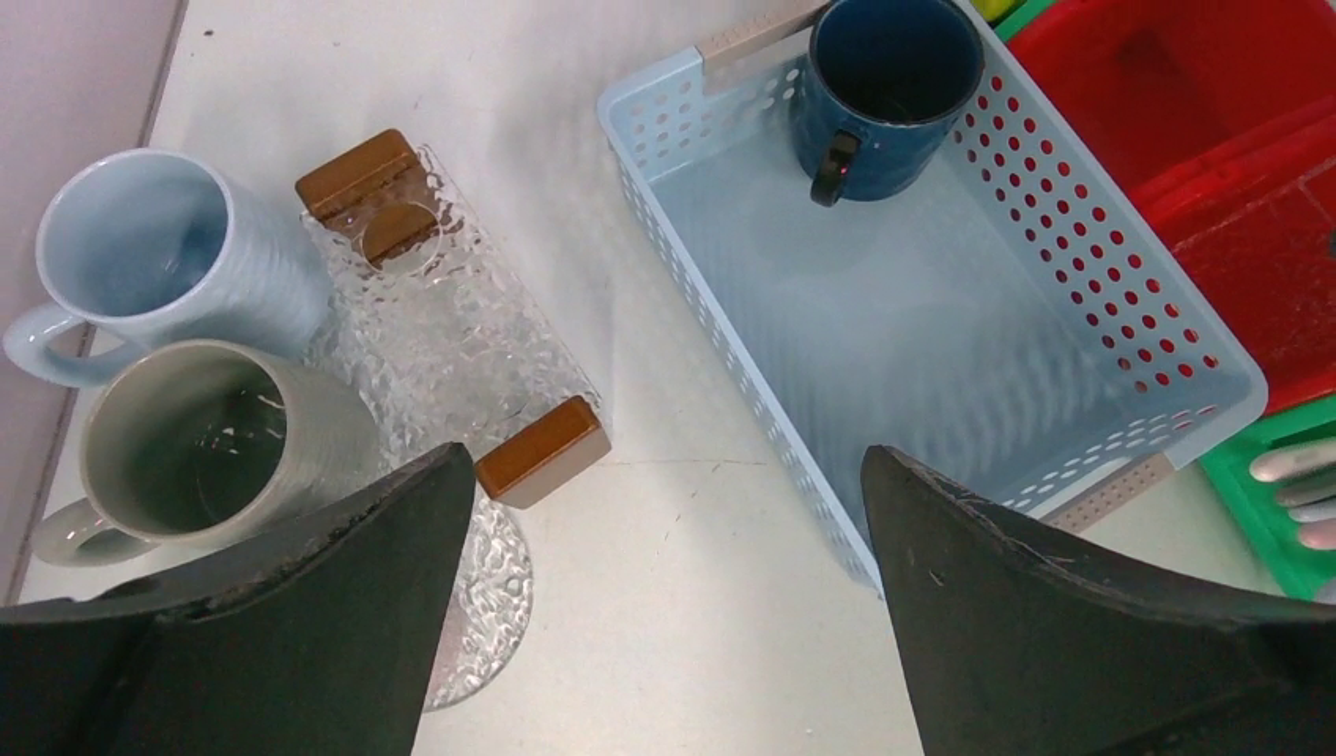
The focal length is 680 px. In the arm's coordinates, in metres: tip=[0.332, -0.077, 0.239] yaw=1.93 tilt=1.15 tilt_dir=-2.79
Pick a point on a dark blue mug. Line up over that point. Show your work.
Dark blue mug: at (881, 71)
Going straight down, the gripper lands at: (665, 531)
Offset right in the image ≈ 0.130 m
Offset up in the image ≈ 0.264 m
Image right, in the arm's axes = (cos(yaw), sin(yaw)) = (cos(1.93), sin(1.93)) = (-0.352, 0.936)
Image up, in the arm's axes = (-sin(yaw), cos(yaw)) = (-0.936, -0.352)
Move = offset right × image right + offset up × image up = 0.130 × (-0.352, 0.936) + 0.264 × (-0.936, -0.352) = (-0.293, 0.029) m
New position = tip + move = (0.332, -0.077) + (-0.293, 0.029) = (0.039, -0.048) m
Length of the move = √((-0.293)² + 0.029²) = 0.294 m
Lined up already (within 0.02 m)? 0.294 ≥ 0.02, so no
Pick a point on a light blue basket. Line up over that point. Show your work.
Light blue basket: at (946, 315)
Going straight down, the gripper lands at: (665, 531)
Offset right in the image ≈ 0.167 m
Offset up in the image ≈ 0.123 m
Image right, in the arm's axes = (cos(yaw), sin(yaw)) = (cos(1.93), sin(1.93)) = (-0.352, 0.936)
Image up, in the arm's axes = (-sin(yaw), cos(yaw)) = (-0.936, -0.352)
Move = offset right × image right + offset up × image up = 0.167 × (-0.352, 0.936) + 0.123 × (-0.936, -0.352) = (-0.174, 0.113) m
New position = tip + move = (0.332, -0.077) + (-0.174, 0.113) = (0.158, 0.036) m
Length of the move = √((-0.174)² + 0.113²) = 0.207 m
Lined up already (within 0.02 m)? 0.207 ≥ 0.02, so no
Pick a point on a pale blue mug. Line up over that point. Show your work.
Pale blue mug: at (159, 254)
Going straight down, the gripper lands at: (665, 531)
Offset right in the image ≈ -0.280 m
Offset up in the image ≈ 0.149 m
Image right, in the arm's axes = (cos(yaw), sin(yaw)) = (cos(1.93), sin(1.93)) = (-0.352, 0.936)
Image up, in the arm's axes = (-sin(yaw), cos(yaw)) = (-0.936, -0.352)
Move = offset right × image right + offset up × image up = -0.280 × (-0.352, 0.936) + 0.149 × (-0.936, -0.352) = (-0.041, -0.315) m
New position = tip + move = (0.332, -0.077) + (-0.041, -0.315) = (0.291, -0.392) m
Length of the move = √((-0.041)² + (-0.315)²) = 0.318 m
Lined up already (within 0.02 m)? 0.318 ≥ 0.02, so no
